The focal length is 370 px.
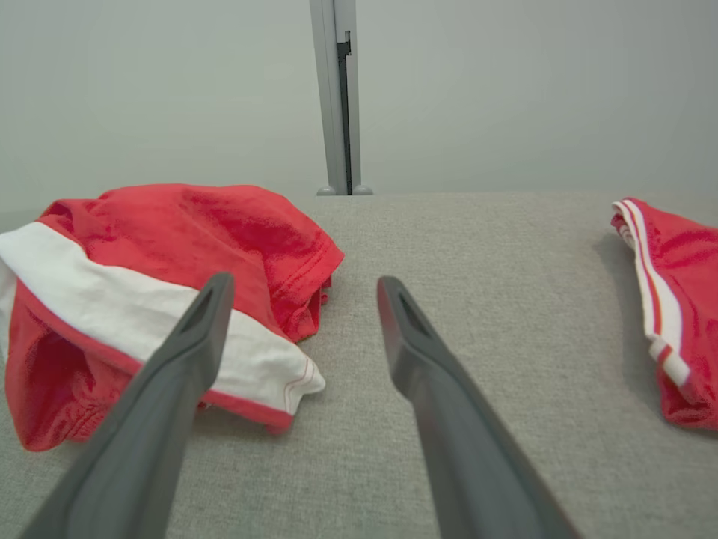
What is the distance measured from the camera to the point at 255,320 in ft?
0.567

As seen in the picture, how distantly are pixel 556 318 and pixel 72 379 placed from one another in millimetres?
271

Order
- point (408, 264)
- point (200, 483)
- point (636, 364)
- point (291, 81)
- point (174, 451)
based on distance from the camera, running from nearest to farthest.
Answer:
point (174, 451) < point (200, 483) < point (636, 364) < point (408, 264) < point (291, 81)

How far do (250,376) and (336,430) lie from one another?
57 millimetres

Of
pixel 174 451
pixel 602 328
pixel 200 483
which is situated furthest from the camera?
pixel 602 328

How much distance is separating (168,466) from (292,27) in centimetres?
63.7

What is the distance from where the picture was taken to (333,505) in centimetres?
15.9

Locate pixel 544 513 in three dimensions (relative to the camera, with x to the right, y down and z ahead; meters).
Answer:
(0.026, 0.035, 0.055)

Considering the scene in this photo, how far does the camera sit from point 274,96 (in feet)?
1.993

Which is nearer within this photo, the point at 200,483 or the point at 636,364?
the point at 200,483

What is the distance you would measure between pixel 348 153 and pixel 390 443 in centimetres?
58.1

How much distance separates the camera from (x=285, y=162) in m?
0.679

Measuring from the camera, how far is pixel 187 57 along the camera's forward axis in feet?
1.890

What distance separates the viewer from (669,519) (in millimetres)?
157

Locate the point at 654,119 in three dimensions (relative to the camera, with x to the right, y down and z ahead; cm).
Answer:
(44.1, -22.4, 58.3)

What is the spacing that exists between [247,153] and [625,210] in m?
0.592

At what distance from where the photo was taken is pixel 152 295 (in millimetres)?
138

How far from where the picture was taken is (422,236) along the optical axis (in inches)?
12.79

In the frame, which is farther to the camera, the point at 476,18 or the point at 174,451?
the point at 476,18

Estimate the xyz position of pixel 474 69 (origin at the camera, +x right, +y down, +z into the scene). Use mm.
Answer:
(172, -300, 565)

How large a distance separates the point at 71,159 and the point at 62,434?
0.800 metres

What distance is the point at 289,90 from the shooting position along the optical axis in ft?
1.970
